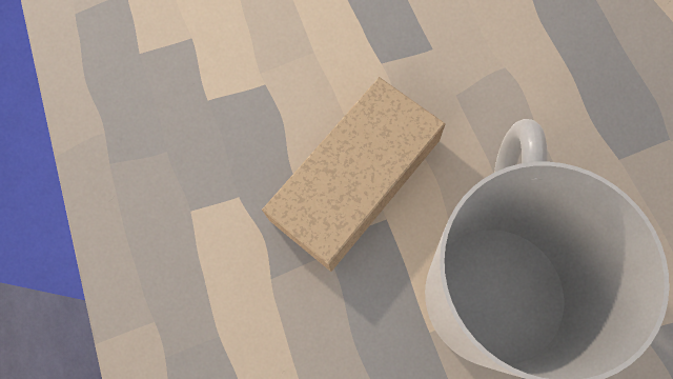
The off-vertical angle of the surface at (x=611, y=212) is 2 degrees.
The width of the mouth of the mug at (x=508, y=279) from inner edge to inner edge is 75 millimetres.
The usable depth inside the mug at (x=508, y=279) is 89 millimetres.
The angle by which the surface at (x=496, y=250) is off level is 0 degrees.
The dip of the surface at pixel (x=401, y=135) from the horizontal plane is 0 degrees.
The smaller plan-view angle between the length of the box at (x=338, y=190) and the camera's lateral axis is 50 degrees.
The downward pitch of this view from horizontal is 73 degrees.
